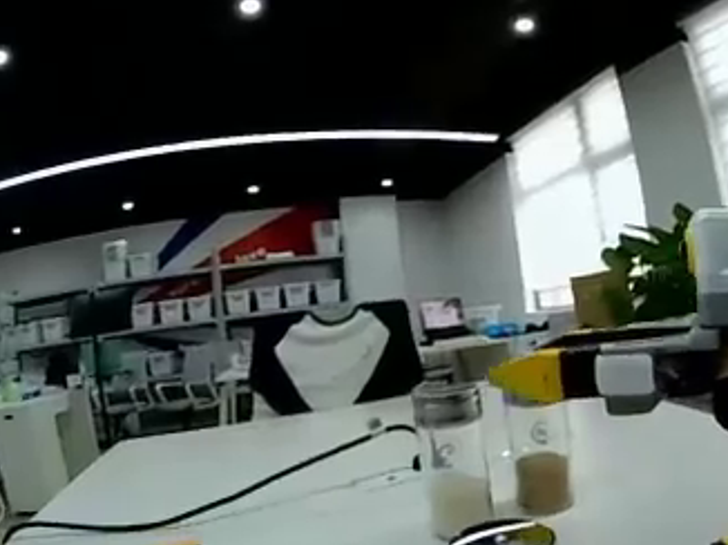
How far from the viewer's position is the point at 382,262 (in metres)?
5.44

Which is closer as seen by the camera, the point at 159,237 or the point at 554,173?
the point at 554,173

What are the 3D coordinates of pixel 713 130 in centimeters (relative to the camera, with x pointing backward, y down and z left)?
(-211.0, -93.3, -195.8)

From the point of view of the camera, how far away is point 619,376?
205mm

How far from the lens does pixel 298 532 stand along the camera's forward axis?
0.39 m

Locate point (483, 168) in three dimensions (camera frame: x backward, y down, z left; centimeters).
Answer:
(-495.7, -116.0, -126.3)

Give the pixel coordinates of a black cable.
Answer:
(260, 483)

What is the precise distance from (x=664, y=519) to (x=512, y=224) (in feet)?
14.51

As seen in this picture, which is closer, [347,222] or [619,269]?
[619,269]

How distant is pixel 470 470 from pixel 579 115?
3740 mm

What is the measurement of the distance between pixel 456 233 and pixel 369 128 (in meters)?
2.21

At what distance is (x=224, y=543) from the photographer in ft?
1.22

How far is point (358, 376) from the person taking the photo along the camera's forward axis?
3.968ft

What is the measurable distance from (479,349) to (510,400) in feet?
9.94

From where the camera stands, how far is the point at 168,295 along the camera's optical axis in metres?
5.08

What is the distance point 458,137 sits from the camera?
13.385 ft

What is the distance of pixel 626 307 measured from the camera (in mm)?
871
